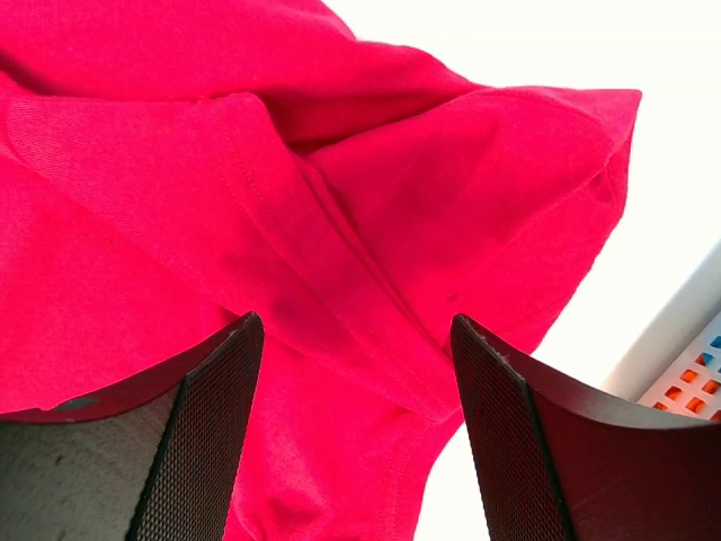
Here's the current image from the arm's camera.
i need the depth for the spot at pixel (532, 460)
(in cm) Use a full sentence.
The depth of the spot at pixel (532, 460) is 8.0 cm.

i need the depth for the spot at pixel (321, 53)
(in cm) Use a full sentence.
The depth of the spot at pixel (321, 53) is 14.0 cm.

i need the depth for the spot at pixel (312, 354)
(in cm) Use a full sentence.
The depth of the spot at pixel (312, 354) is 17.8 cm.

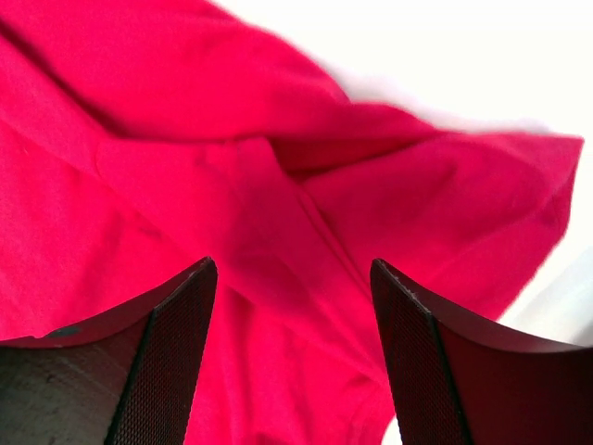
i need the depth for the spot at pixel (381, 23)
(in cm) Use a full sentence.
The depth of the spot at pixel (381, 23) is 16.6 cm.

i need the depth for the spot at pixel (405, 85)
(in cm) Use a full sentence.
The depth of the spot at pixel (405, 85) is 17.2 cm.

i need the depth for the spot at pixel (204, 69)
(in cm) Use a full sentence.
The depth of the spot at pixel (204, 69) is 16.1 cm.

